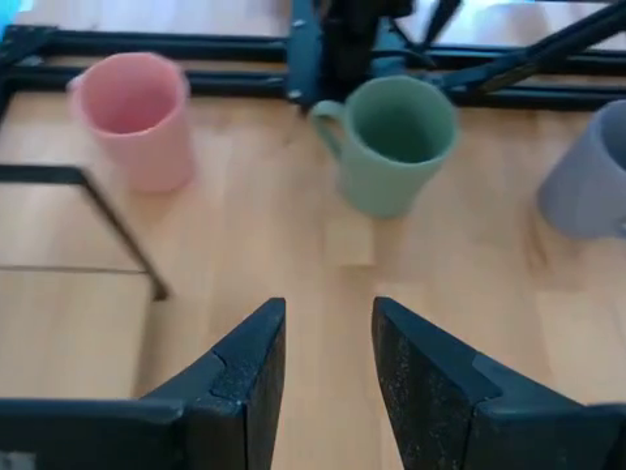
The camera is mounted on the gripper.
Operator: Quick one: the spot at (371, 165) nearer the lens than the spot at (570, 273)?
Robot: Yes
Operator: Quick one: the spot at (209, 346) nearer the lens than the spot at (196, 206)?
Robot: Yes
Operator: Say the depth of the spot at (191, 285). A rough figure will do.
Robot: Around 359 mm
Operator: Taking depth into account, what's the distance between the spot at (191, 285) and the spot at (371, 165)? A rough figure will do.
Robot: Around 181 mm
Operator: what is distance of the spot at (607, 123) to the camera
A rough figure will do.
Robot: Around 354 mm
Operator: Let me know the depth of the spot at (427, 282). A rough figure will do.
Robot: Around 376 mm
Operator: How far is the spot at (570, 273) located from the spot at (209, 346)? A rough figure will do.
Robot: Around 324 mm
